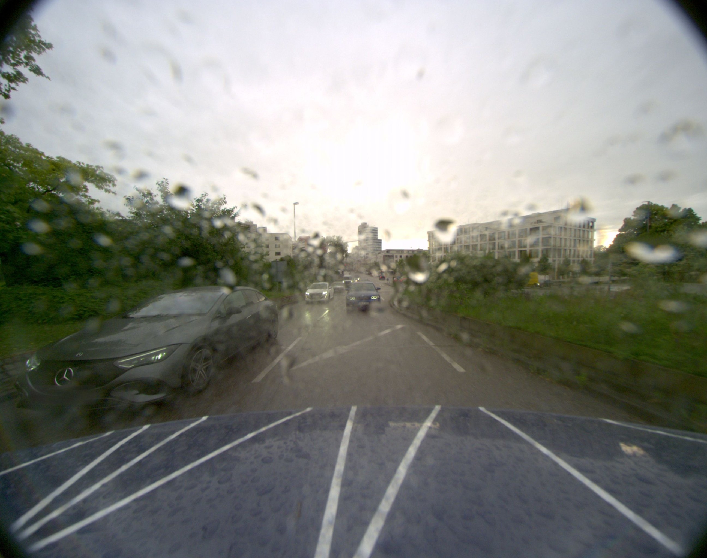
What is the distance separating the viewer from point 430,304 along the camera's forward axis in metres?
8.97

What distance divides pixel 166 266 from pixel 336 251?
35717mm

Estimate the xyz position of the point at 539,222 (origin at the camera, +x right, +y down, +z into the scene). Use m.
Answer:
(54.39, -17.49, 73.01)

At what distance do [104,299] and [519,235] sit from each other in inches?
3668

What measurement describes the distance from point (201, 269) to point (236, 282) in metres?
2.94

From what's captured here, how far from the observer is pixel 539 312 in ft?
17.6

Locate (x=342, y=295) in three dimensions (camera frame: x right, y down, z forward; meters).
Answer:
(-1.24, 1.39, 25.69)

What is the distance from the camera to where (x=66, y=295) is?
21.6ft

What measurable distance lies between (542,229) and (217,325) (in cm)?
9022

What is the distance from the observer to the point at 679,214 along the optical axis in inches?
1147

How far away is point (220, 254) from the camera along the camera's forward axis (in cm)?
1222

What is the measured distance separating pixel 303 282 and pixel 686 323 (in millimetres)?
28307

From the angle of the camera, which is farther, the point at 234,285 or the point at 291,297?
the point at 291,297

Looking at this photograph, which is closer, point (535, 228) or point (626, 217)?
point (626, 217)

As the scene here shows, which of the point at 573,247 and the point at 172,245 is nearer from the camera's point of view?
the point at 172,245

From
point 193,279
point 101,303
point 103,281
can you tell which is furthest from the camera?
point 193,279

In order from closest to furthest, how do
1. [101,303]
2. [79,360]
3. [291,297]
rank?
[79,360] → [101,303] → [291,297]

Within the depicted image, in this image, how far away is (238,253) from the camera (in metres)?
14.3

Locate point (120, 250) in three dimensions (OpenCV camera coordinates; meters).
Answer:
(-9.75, -1.28, 10.31)

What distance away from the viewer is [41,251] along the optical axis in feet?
22.3

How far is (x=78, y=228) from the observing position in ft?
24.5

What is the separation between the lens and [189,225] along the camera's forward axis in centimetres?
1005

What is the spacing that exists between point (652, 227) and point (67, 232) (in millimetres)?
50332
